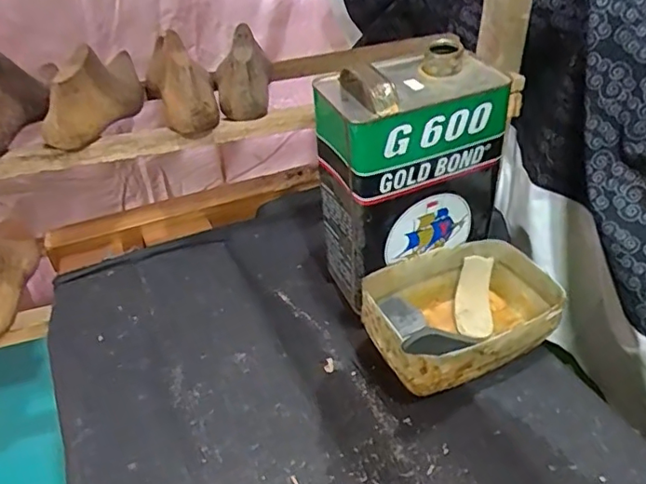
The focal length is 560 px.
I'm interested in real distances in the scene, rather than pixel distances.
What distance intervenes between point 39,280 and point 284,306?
0.689 m

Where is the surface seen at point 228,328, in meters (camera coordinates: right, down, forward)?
(-0.103, 0.094, 0.610)

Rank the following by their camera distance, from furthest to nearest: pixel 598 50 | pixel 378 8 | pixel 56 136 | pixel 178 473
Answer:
pixel 378 8, pixel 598 50, pixel 56 136, pixel 178 473

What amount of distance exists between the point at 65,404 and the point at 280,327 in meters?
0.231

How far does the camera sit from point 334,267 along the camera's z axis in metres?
0.645

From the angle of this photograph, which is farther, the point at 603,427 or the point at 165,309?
the point at 165,309

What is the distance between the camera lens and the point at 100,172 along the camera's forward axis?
1099 millimetres

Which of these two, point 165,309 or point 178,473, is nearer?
point 178,473

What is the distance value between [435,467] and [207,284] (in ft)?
1.098

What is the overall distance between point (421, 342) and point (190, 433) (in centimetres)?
22.5

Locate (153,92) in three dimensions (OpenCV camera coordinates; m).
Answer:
(-0.223, -0.196, 0.732)

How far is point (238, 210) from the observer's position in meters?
0.792

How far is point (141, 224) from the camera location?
2.513ft

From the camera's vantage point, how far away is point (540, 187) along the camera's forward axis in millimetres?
784

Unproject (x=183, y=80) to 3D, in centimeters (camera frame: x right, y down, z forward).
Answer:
(-14.2, -16.4, 56.8)

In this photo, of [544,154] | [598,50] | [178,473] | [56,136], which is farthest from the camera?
[544,154]

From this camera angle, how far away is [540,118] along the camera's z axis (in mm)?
805

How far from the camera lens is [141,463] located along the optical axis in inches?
18.79

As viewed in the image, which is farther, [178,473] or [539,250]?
[539,250]

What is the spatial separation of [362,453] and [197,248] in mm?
350

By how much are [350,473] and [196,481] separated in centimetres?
12.8

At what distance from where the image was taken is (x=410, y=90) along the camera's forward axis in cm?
52.0

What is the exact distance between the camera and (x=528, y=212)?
2.672 ft
